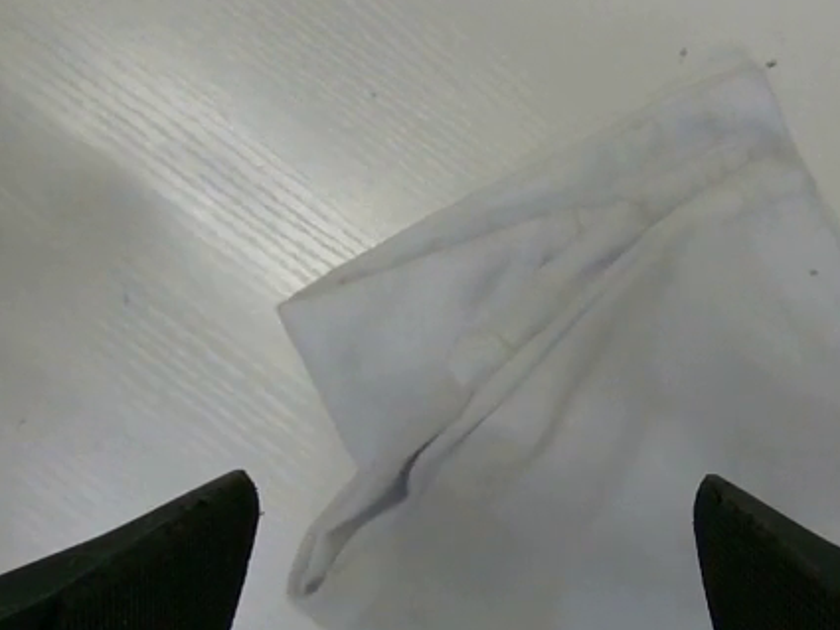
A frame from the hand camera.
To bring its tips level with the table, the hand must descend five inches.
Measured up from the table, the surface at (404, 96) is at zero inches.
